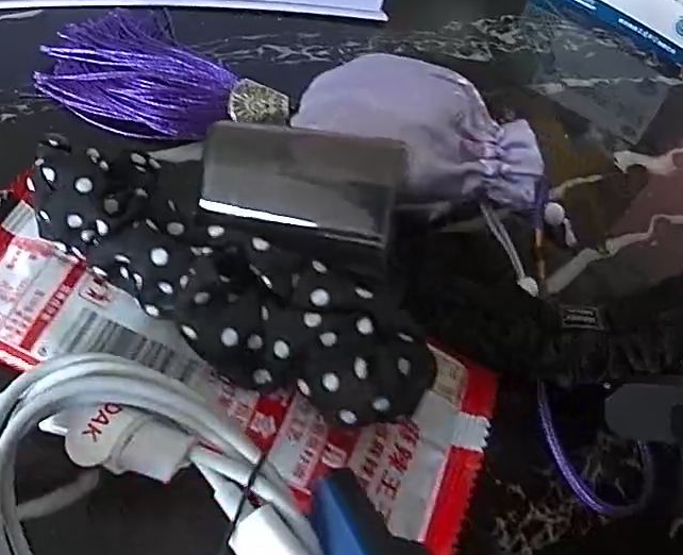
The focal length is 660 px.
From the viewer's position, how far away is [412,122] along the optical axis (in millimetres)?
180

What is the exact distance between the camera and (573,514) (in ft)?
0.54

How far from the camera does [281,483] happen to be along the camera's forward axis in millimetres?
117

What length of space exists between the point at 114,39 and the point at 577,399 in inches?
7.60

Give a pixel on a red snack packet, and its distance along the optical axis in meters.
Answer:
[28, 293], 0.138 meters

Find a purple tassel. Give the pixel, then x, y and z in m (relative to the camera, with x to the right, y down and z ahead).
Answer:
[134, 86], at (-0.065, -0.063, 0.198)

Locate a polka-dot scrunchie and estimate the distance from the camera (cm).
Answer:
(240,304), 13.1 cm

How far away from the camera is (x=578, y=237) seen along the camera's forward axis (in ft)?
0.76

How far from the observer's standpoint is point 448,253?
0.20m

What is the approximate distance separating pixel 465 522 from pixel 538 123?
18.0 centimetres

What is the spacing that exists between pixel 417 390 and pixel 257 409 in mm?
36

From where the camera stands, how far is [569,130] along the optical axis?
0.28 m

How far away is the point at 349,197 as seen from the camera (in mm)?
144

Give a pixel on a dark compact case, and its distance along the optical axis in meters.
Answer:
(299, 192), 0.144 meters

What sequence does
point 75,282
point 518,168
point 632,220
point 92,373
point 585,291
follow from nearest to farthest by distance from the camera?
point 92,373, point 75,282, point 518,168, point 585,291, point 632,220

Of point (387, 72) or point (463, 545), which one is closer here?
point (463, 545)

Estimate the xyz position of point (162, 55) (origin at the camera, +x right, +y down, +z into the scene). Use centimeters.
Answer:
(-5.7, -7.5, 20.4)

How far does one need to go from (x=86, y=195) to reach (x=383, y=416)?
0.250 feet

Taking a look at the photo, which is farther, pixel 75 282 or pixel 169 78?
pixel 169 78

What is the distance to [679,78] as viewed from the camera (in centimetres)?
37.5

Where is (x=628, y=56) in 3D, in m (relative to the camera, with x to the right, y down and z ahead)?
(0.185, -0.131, 0.362)

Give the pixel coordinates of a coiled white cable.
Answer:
[145, 549]
